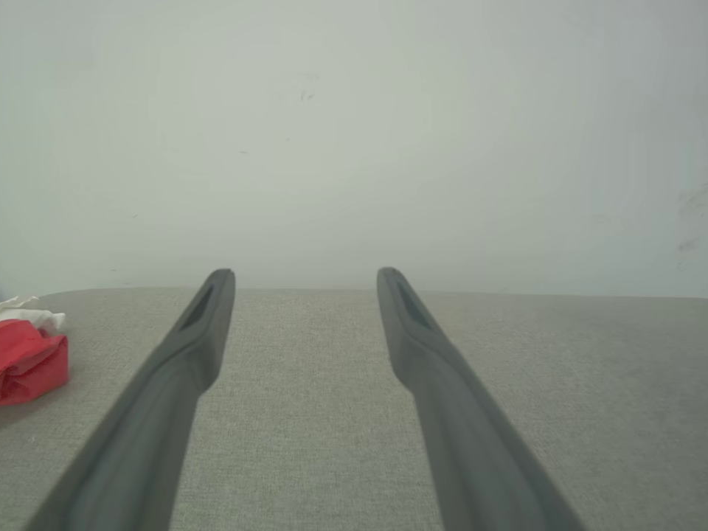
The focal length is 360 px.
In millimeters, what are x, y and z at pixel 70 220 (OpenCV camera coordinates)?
(-531, -85, 615)

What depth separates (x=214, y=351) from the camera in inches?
3.23

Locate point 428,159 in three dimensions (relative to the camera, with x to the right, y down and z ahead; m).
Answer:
(0.128, -0.183, 0.628)

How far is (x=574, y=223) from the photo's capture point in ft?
2.309

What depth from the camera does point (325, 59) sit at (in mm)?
551

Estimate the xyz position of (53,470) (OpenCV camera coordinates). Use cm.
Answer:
(-20.6, 14.2, 22.5)

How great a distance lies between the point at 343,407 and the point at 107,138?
59.3cm

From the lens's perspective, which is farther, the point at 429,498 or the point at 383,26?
the point at 383,26

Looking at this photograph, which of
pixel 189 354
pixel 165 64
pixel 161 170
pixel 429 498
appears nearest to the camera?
pixel 189 354

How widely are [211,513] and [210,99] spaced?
1.853ft

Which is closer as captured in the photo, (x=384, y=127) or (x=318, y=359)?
(x=318, y=359)

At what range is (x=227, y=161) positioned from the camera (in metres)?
0.598

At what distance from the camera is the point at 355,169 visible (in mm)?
624

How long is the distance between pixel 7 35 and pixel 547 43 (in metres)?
0.858

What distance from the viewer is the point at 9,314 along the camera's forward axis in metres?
0.285

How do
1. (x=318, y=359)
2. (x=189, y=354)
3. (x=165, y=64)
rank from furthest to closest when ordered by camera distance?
1. (x=165, y=64)
2. (x=318, y=359)
3. (x=189, y=354)

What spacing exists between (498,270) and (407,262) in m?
0.181

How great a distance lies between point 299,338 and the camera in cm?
38.2

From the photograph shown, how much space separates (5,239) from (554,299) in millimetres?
968

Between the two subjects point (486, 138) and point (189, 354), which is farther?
point (486, 138)

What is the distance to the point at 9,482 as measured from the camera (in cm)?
21.3

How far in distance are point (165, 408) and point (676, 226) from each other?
937 mm

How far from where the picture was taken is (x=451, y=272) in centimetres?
72.1
